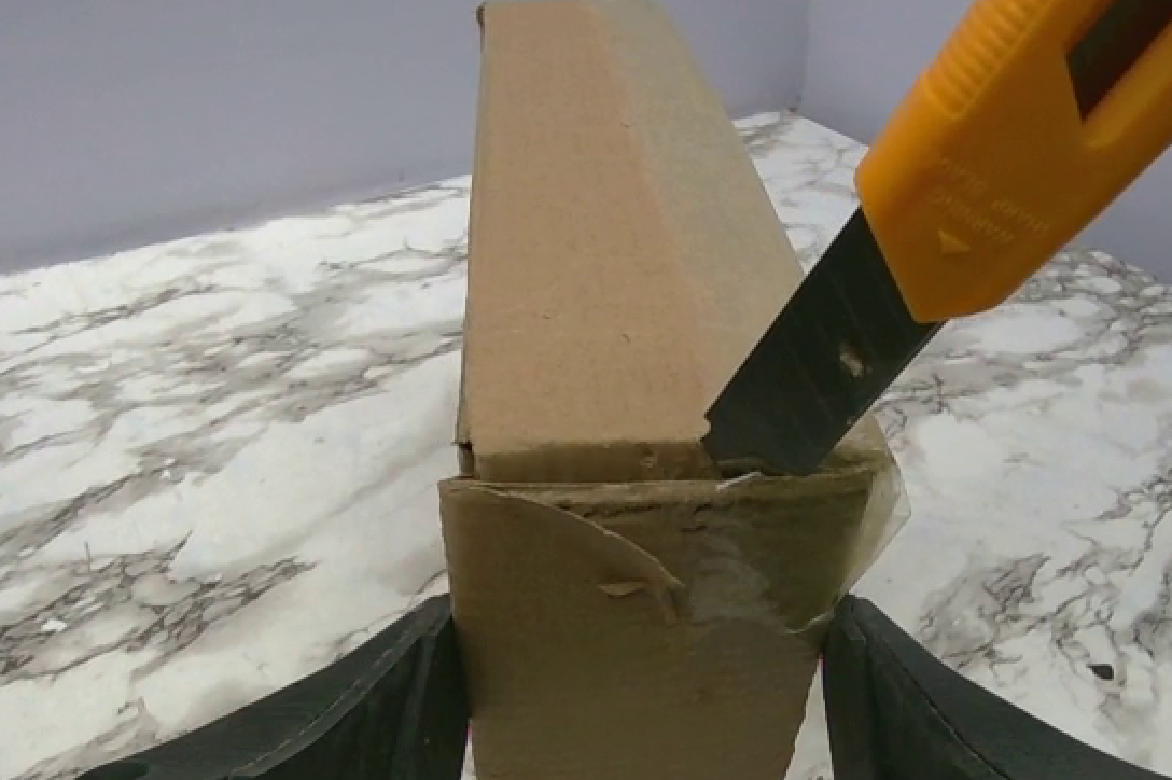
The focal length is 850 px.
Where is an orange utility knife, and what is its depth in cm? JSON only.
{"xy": [1058, 91], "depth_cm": 7.1}
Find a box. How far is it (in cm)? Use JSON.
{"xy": [643, 597], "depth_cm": 12.9}
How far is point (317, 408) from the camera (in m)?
0.415
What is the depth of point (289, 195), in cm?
57.9
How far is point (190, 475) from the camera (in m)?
0.375
